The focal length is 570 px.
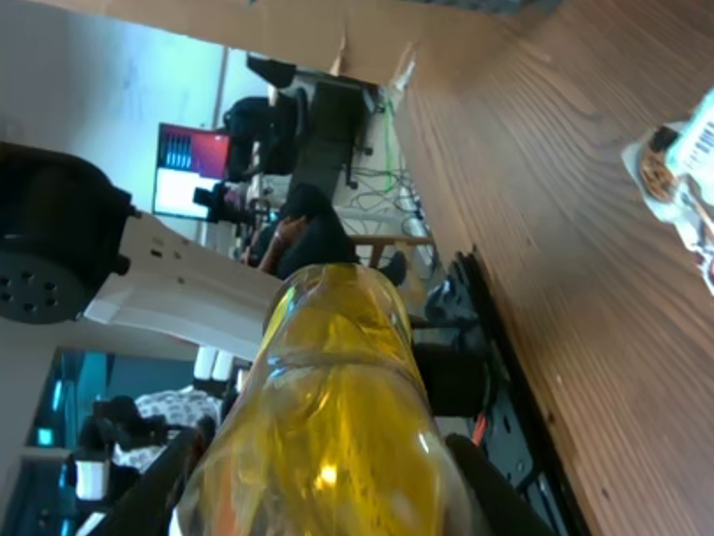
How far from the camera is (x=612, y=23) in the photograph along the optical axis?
1.566ft

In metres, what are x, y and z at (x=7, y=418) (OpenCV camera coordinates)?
(-2.582, 1.114, 4.156)

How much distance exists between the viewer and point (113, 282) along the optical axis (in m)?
0.35

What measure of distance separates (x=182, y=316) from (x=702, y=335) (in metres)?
0.33

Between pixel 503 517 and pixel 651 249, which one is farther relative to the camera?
pixel 651 249

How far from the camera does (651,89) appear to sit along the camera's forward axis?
0.42 meters

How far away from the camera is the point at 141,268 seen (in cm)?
35.9

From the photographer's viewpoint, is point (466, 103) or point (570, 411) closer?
point (570, 411)

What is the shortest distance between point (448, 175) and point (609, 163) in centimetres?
32.7

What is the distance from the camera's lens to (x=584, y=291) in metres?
0.47

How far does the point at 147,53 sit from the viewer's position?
11.799 ft

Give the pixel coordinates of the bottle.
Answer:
[328,432]

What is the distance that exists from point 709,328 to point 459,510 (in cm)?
33.6

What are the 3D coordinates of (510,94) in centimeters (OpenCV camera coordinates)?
(17.0, -19.3, 63.7)

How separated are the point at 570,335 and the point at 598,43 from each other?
25.2 centimetres

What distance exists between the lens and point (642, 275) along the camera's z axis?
16.10 inches

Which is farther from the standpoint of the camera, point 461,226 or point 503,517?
point 461,226

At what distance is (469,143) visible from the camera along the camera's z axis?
0.72 metres
